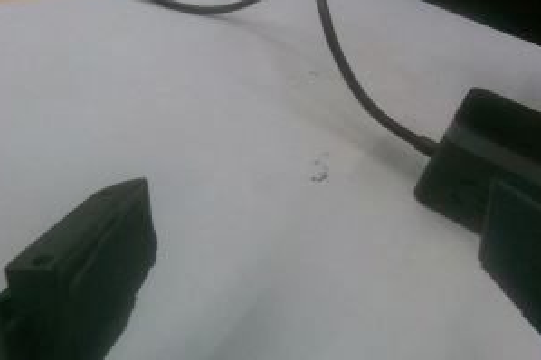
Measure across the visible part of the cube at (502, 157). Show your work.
True size: about 7.7 cm
Opposite edges: (465, 227), (529, 109)
Apparent size = sqrt((529 - 465)^2 + (227 - 109)^2) = 134 px
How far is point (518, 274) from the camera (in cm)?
8.3
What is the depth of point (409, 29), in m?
0.46
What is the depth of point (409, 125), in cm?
30.2
